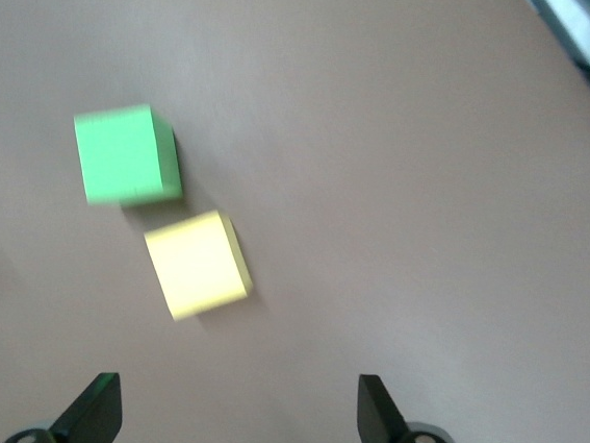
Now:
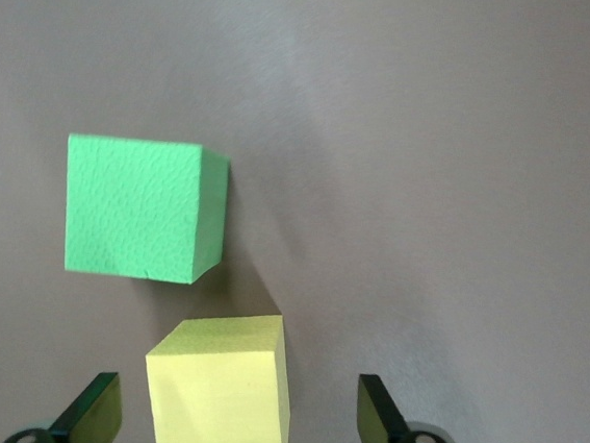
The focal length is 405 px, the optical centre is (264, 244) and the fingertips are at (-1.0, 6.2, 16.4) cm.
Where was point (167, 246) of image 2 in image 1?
[144, 171]
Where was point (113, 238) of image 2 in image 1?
[113, 173]
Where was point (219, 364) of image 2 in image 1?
[189, 229]
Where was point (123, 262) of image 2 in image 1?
[121, 185]
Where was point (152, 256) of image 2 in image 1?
[137, 179]
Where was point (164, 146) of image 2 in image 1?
[130, 116]
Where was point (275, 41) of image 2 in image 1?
[182, 50]
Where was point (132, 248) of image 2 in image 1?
[125, 176]
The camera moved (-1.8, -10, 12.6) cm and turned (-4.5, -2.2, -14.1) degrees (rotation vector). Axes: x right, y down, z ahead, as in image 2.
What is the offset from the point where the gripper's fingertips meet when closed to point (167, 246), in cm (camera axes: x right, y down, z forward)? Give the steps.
Same point in image 1: (144, 171)
Lens distortion: small
Corrected for the turn = (144, 171) rotated by (4.5, 2.2, 14.1) degrees = (184, 113)
Parallax in y = 113 - 246 = -133 px
Pixels from centre = 113 - 244 = -131 px
Depth = (focal length * move down - pixels from centre * move ahead) / parallax = (405 * (-10) - (-131) * 12.6) / (-133) = (-4050 - (-1650.6)) / (-133) = -2399.4 / (-133) = 18.0 cm
Right of the camera = (x - centre x) * depth / focal length = (167 - 264) * 18.0 / 405 = -4.3 cm
Down from the camera = (y - centre y) * depth / focal length = (246 - 244) * 18.0 / 405 = 0.1 cm
Offset = (right, down, depth) - fingertips = (-4.3, 0.1, 18.0) - (-1.0, 6.2, 16.4) = (-3.3, -6.1, 1.6) cm
Between the fingers? no
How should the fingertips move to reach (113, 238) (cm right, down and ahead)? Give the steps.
Same point in image 1: (113, 173)
Lens distortion: small
Corrected for the turn = (113, 173) rotated by (4.5, 2.2, 14.1) degrees = (153, 108)
Parallax in y = 108 - 238 = -130 px
Pixels from centre = 108 - 244 = -136 px
Depth = (focal length * move down - pixels from centre * move ahead) / parallax = (405 * (-10) - (-136) * 12.6) / (-130) = (-4050 - (-1713.6)) / (-130) = -2336.4 / (-130) = 18.0 cm
Right of the camera = (x - centre x) * depth / focal length = (113 - 264) * 18.0 / 405 = -6.7 cm
Down from the camera = (y - centre y) * depth / focal length = (238 - 244) * 18.0 / 405 = -0.3 cm
Offset = (right, down, depth) - fingertips = (-6.7, -0.3, 18.0) - (-1.0, 6.2, 16.4) = (-5.7, -6.5, 1.6) cm
Between the fingers? no
